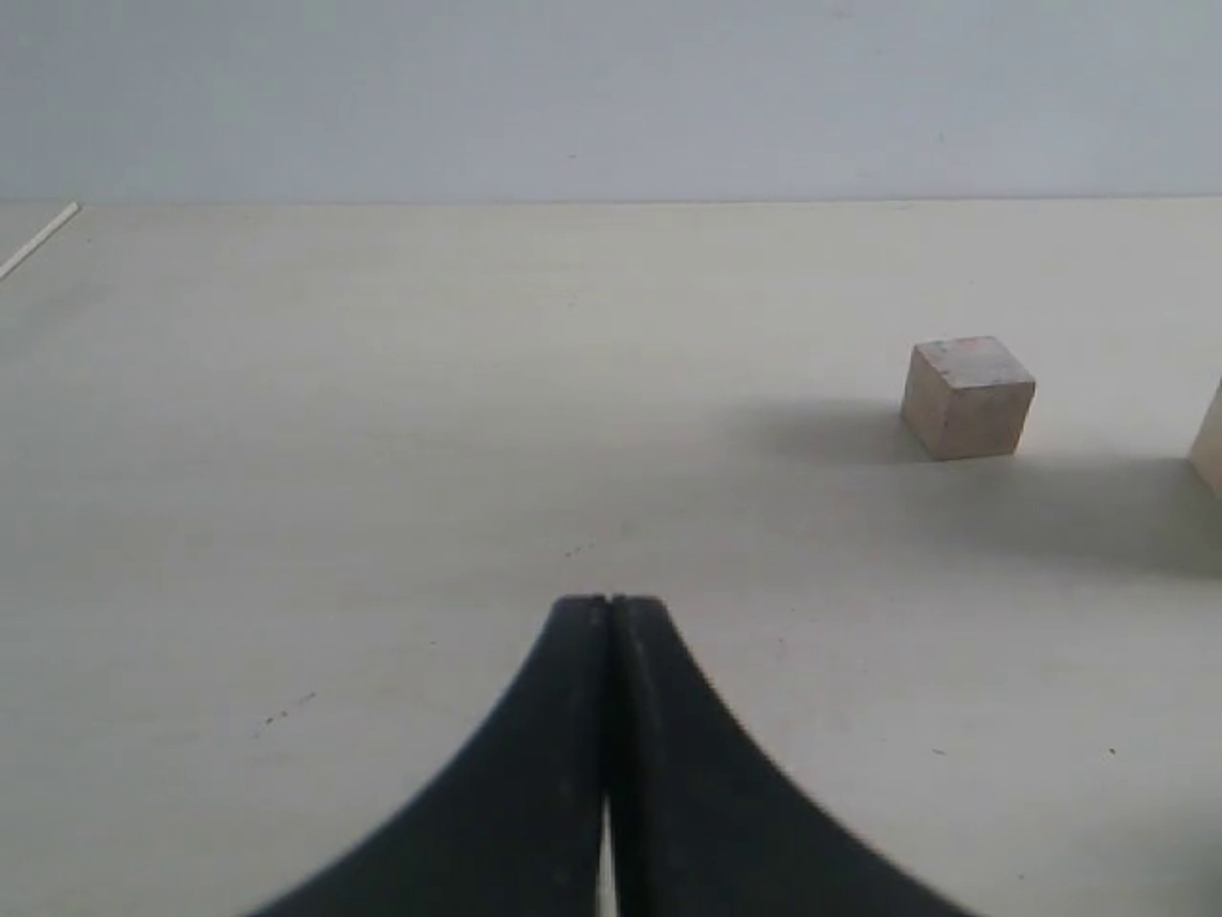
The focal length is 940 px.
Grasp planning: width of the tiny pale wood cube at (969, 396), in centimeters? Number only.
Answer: 5.6
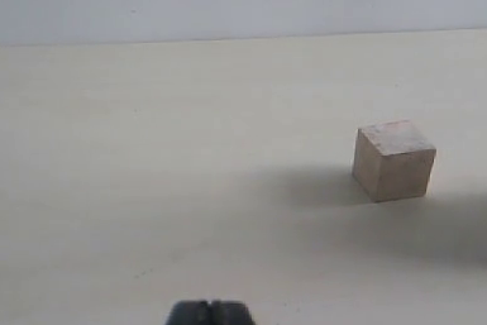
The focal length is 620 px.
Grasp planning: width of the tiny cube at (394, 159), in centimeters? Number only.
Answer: 5.4
